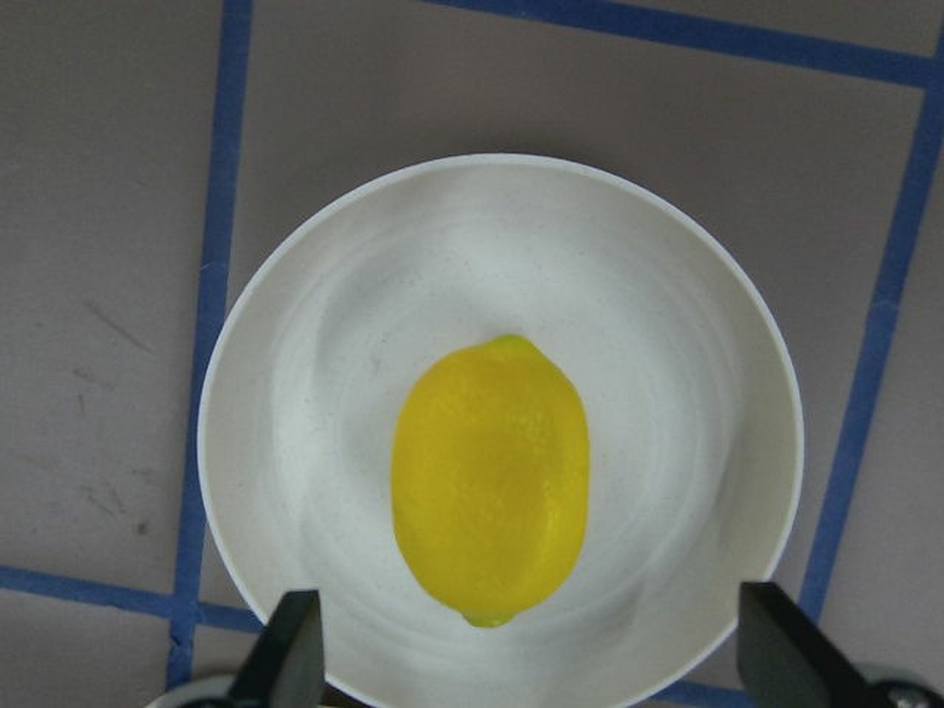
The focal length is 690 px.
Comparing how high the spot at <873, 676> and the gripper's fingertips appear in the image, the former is lower.
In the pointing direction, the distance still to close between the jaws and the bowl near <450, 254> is 8.2 cm.
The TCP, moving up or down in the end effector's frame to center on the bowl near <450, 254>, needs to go 8.4 cm up.
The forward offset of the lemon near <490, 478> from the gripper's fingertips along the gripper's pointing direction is 3.3 cm.
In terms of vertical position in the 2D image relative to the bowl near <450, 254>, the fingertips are further down.
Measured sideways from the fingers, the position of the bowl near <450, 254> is 2.1 cm to the left.
